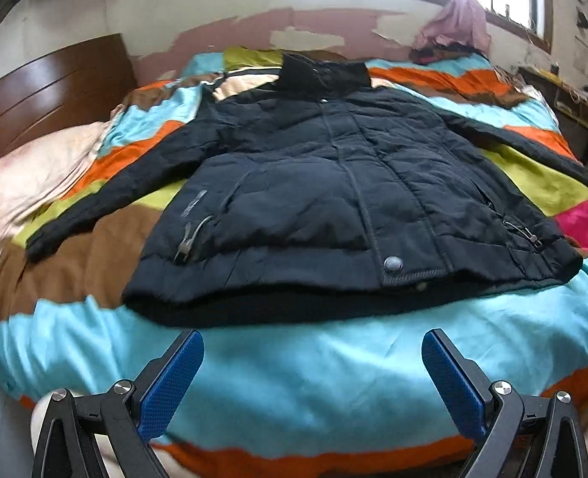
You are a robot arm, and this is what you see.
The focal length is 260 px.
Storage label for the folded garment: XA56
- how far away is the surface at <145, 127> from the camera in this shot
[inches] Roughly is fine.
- 20in
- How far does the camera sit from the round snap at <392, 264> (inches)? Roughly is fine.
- 6in
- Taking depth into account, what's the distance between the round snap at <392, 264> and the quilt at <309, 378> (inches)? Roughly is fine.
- 3in
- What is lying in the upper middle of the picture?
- A dark puffer jacket
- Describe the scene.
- A dark jacket is spread out on a bed with its sleeves stretched to both sides. The bed cover has wavy bands of blue, orange, brown and green. Two gripper fingers with blue pads reach in from the bottom of the view.
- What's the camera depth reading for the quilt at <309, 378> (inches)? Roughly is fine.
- 6in
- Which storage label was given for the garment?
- The garment's storage label is XA56.
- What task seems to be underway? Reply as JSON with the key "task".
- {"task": "folding a jacket on a bed"}
